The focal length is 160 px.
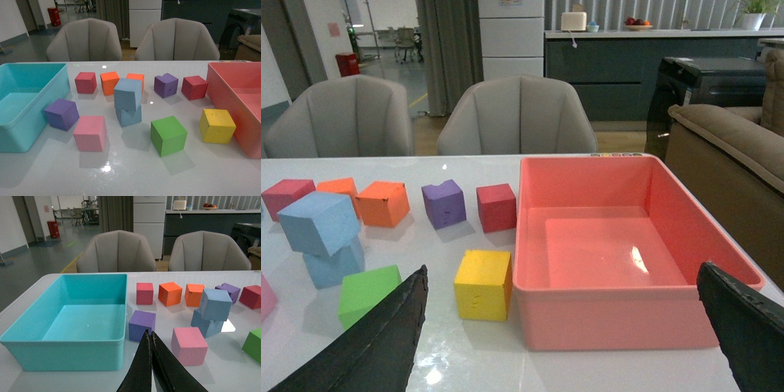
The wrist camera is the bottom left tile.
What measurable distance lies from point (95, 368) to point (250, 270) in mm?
1034

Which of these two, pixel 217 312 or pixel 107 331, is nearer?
pixel 217 312

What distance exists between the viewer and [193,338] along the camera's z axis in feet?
1.167

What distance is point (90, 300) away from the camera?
0.611 m

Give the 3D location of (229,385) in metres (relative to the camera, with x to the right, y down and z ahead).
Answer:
(0.204, 0.183, 0.333)

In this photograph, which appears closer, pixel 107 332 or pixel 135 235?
pixel 107 332

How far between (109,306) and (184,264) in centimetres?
66.7

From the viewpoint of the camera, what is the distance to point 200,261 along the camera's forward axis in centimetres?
106.5

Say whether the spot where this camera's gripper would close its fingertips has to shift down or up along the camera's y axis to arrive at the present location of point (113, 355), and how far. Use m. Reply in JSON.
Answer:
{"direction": "down", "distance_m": 0.096}

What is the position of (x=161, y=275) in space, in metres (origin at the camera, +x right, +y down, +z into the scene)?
(0.160, -0.107, 0.830)

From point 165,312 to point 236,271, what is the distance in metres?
0.574

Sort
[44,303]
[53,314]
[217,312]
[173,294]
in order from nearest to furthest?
[217,312] < [44,303] < [53,314] < [173,294]

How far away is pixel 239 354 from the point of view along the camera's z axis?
397 mm

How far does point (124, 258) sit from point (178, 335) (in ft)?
2.494

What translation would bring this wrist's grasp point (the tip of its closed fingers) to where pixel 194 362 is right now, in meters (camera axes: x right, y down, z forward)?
(0.135, 0.126, 0.260)

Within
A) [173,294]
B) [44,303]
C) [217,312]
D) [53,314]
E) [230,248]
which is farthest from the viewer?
[230,248]

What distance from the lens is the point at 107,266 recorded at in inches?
41.78

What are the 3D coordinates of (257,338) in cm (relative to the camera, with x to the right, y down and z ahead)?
(28.4, 9.4, 35.9)

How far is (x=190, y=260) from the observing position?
1.038 m

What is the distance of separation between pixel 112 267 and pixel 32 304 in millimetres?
710

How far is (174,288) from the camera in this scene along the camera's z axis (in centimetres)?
55.9

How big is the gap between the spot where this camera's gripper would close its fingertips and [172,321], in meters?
0.431

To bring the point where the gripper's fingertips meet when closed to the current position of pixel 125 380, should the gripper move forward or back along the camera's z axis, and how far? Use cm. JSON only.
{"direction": "back", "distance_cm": 3.9}

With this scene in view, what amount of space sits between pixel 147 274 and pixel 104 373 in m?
0.586

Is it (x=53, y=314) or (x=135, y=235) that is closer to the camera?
(x=53, y=314)

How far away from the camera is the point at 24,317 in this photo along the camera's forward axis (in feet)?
1.215

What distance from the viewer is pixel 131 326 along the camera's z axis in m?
0.406
